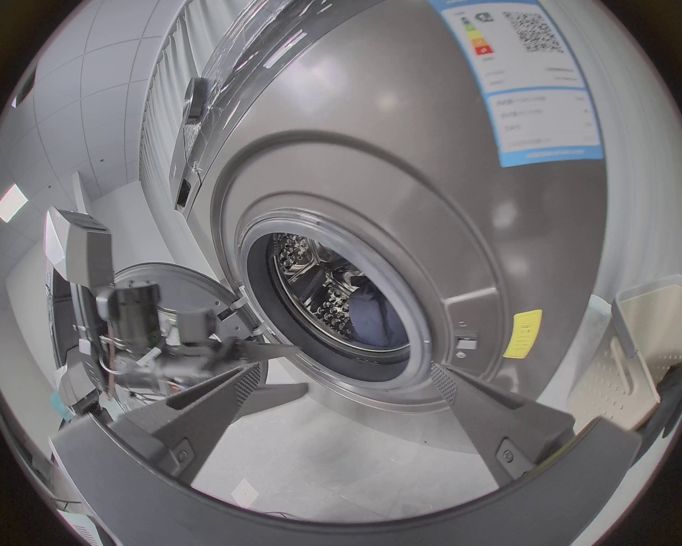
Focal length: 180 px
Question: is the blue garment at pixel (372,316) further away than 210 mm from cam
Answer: Yep

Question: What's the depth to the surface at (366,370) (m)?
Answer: 0.328 m

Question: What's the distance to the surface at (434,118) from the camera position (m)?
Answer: 0.072 m

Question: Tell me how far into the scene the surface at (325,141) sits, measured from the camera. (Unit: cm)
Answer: 11.1 cm

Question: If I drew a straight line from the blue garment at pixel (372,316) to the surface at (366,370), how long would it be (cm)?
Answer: 15.4 cm

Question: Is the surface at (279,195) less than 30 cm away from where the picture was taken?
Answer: Yep

